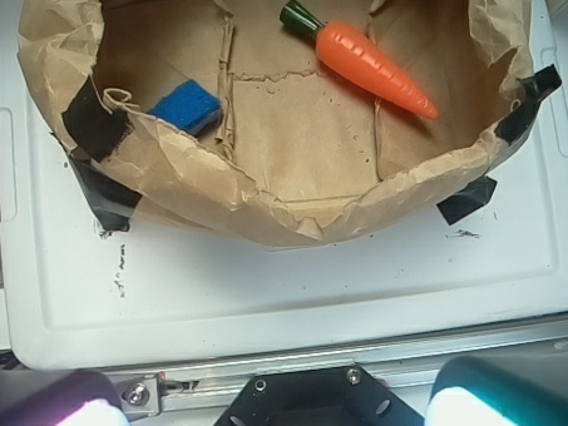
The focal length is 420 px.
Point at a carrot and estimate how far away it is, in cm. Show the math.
Pixel: (374, 65)
Endpoints: (284, 5), (435, 118)
Size in pixels = √((435 - 284)² + (118 - 5)²) = 189 px
True size ≈ 12.9 cm
Depth = focal length × true size / size in pixels = 420 × 12.9 / 189 = 28.7 cm
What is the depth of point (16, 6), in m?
0.300
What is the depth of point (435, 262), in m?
0.279
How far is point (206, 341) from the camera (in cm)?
27.9
